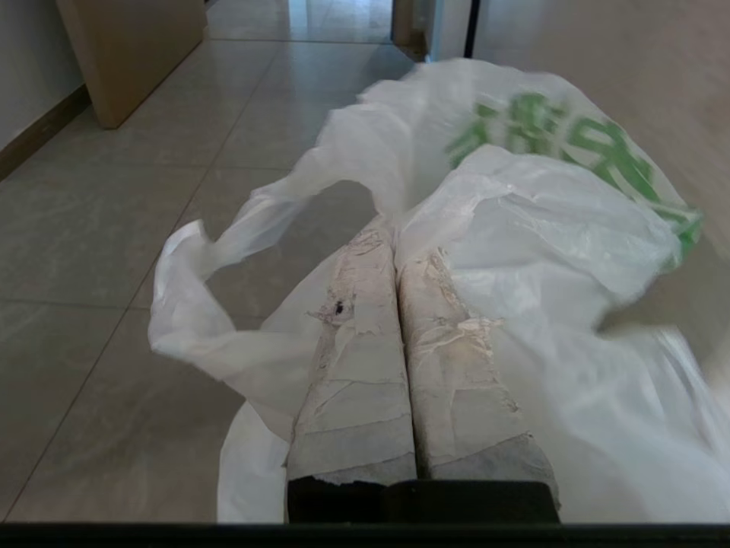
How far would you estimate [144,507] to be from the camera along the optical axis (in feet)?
2.44

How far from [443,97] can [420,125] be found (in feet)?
0.05

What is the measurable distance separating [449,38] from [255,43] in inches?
42.90

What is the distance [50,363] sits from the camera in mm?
939

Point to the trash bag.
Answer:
[530, 229]

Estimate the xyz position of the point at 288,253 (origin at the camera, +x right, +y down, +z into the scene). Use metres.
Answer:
(-0.191, -0.051, 1.207)

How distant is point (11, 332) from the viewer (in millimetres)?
996

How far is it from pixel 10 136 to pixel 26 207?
12.26 inches

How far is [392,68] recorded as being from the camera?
2161 mm

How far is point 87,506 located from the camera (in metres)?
0.74

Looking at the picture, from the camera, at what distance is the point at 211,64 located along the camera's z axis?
2.17m

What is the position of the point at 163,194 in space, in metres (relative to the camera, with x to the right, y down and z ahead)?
(-0.580, -0.228, 1.393)

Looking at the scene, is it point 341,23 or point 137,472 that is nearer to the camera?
point 137,472

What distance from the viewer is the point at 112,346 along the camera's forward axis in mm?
976

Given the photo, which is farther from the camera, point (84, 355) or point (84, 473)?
point (84, 355)

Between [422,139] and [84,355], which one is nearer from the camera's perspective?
[422,139]

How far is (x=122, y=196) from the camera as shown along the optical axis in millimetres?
1375

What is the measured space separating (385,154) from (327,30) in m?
2.70
